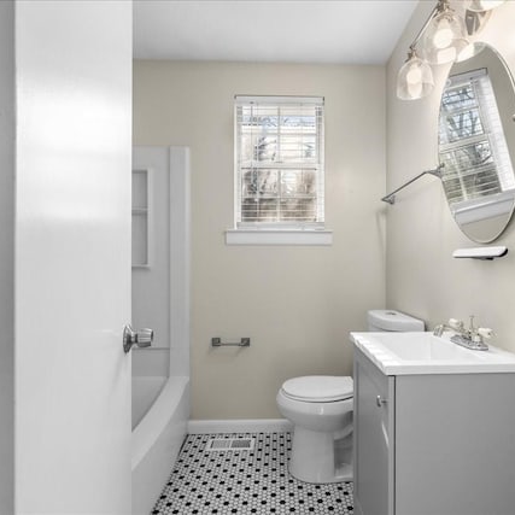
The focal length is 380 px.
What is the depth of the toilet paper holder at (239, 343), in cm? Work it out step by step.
Opposite edges: (210, 342), (250, 342)
Physical size ≈ 26.2 cm
Size in pixels = 250 − 210 = 40 px
Distance = focal length × physical size / size in pixels = 380 × 26.2 / 40 = 248.9 cm
